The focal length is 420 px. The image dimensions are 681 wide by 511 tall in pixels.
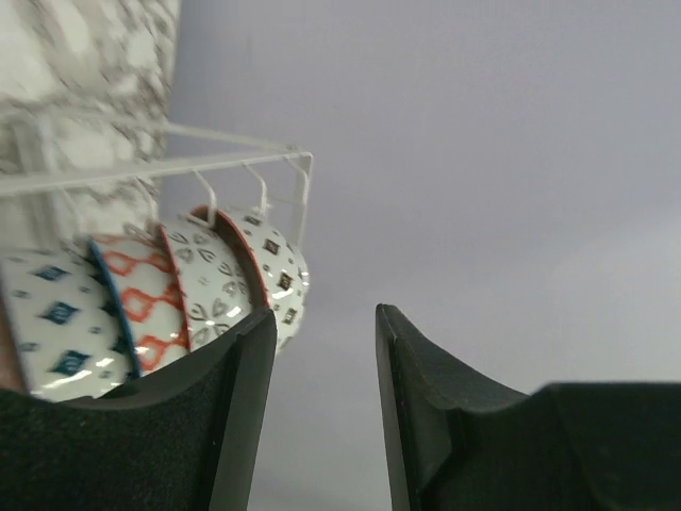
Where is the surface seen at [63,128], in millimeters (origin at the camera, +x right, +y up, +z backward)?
(-230, 109, -338)

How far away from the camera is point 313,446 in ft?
2.190

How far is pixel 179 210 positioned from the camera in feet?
1.845

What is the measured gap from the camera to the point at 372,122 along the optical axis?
0.537 meters

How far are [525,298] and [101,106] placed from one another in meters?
0.547

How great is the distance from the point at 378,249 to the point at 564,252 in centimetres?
24.8

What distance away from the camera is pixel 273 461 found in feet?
2.237

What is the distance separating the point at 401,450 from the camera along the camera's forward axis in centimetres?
9.0

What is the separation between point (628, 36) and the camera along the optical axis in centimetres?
48.3

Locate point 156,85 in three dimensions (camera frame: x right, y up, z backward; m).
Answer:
(-0.211, 0.197, -0.465)

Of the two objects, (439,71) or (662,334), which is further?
(662,334)

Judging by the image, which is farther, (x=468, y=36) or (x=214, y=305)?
(x=468, y=36)

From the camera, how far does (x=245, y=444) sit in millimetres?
104

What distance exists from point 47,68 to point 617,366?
28.79 inches

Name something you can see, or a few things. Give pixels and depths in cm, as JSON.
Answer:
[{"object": "racked bowls", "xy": [160, 303], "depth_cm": 20.6}]

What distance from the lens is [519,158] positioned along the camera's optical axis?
0.530 meters

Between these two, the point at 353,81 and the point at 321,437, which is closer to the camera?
the point at 353,81

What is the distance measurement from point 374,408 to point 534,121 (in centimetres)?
46.0
